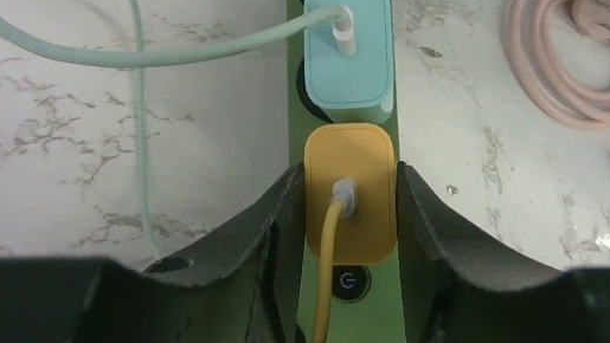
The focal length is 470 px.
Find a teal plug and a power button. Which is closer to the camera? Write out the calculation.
Teal plug: at (351, 85), depth: about 14.0 cm
Power button: at (351, 278), depth: about 16.4 cm
Compare the depths: 14.0 < 16.4
Closer to the camera: teal plug
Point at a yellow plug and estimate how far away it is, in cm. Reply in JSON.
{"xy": [340, 150], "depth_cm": 13.6}
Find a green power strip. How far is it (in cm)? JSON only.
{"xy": [366, 330], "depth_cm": 16.5}
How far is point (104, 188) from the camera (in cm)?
19.9
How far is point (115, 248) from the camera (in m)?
0.19
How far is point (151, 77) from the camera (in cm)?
21.8
